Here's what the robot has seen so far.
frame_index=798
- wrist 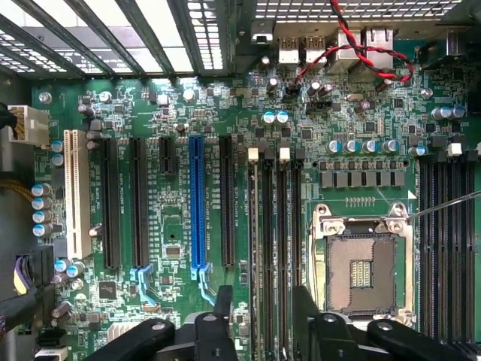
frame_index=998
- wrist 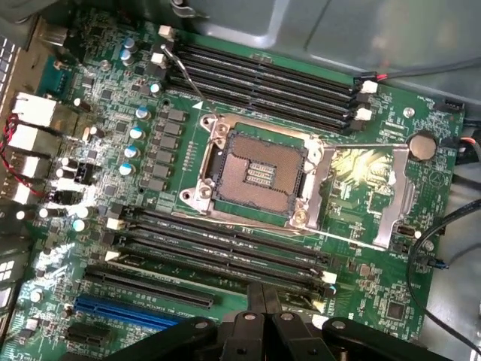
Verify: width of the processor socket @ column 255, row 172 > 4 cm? Yes
